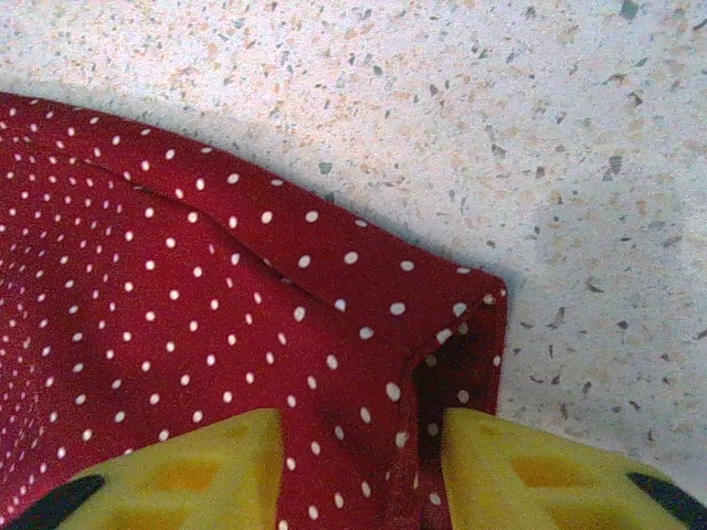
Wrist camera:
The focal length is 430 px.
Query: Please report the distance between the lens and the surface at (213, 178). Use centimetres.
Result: 12.0 centimetres
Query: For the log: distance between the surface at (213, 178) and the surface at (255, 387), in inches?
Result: 2.3 inches
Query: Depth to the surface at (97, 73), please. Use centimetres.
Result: 17.0 centimetres
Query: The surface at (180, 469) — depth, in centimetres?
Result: 7.2 centimetres
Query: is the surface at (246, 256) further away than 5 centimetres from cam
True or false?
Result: true
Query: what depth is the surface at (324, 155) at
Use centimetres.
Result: 12.4 centimetres
